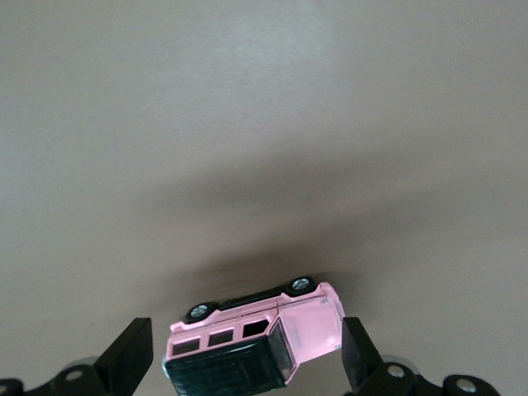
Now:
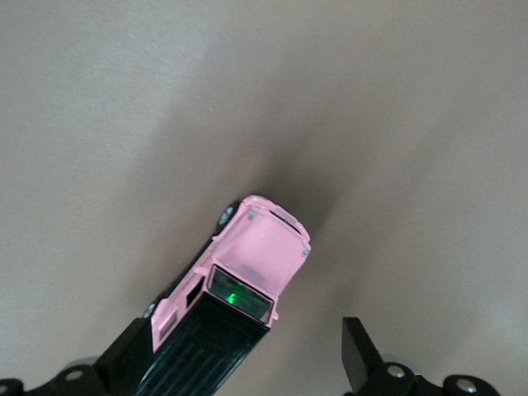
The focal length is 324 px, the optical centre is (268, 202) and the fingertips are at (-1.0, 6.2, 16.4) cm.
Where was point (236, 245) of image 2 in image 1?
[301, 314]
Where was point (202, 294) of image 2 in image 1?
[263, 336]
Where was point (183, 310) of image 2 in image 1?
[240, 336]
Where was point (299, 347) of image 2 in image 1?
out of view
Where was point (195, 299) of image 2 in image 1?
[254, 335]
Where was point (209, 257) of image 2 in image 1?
[276, 307]
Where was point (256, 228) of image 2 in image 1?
[321, 311]
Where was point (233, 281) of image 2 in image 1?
[282, 336]
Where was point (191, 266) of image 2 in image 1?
[254, 299]
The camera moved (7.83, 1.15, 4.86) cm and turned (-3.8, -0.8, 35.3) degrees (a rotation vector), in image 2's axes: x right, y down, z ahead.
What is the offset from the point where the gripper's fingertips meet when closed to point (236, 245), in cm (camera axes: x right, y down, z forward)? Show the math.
Match in image 1: (301, 314)
Lens distortion: small
With the camera's turn undone = (301, 314) rotated by (3.8, 0.8, -35.3) degrees = (356, 252)
Disparity in x = 356 - 236 = 120 px
Pixels from centre = 356 - 268 = 88 px
Depth = (focal length * move right - pixels from centre * move ahead) / disparity = (324 * 7.83 - 88 * 4.86) / 120 = (2536.92 - 427.68) / 120 = 2109.24 / 120 = 17.6 cm
Right of the camera = (x - centre x) * depth / focal length = (236 - 268) * 17.6 / 324 = -1.7 cm
Down from the camera = (y - centre y) * depth / focal length = (245 - 202) * 17.6 / 324 = 2.3 cm
Offset = (right, down, depth) - fingertips = (-1.7, 2.3, 17.6) - (-1.0, 6.2, 16.4) = (-0.7, -3.9, 1.2) cm
If I closed now, would that point be between the fingertips? no
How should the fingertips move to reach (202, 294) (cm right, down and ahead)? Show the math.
Match in image 1: (263, 336)
Lens distortion: small
With the camera's turn undone = (263, 336) rotated by (3.8, 0.8, -35.3) degrees = (338, 291)
Disparity in x = 338 - 202 = 136 px
Pixels from centre = 338 - 268 = 70 px
Depth = (focal length * move right - pixels from centre * move ahead) / disparity = (324 * 7.83 - 70 * 4.86) / 136 = (2536.92 - 340.2) / 136 = 2196.72 / 136 = 16.2 cm
Right of the camera = (x - centre x) * depth / focal length = (202 - 268) * 16.2 / 324 = -3.3 cm
Down from the camera = (y - centre y) * depth / focal length = (294 - 202) * 16.2 / 324 = 4.6 cm
Offset = (right, down, depth) - fingertips = (-3.3, 4.6, 16.2) - (-1.0, 6.2, 16.4) = (-2.3, -1.6, -0.2) cm
If I closed now, would that point be between the fingertips? maybe
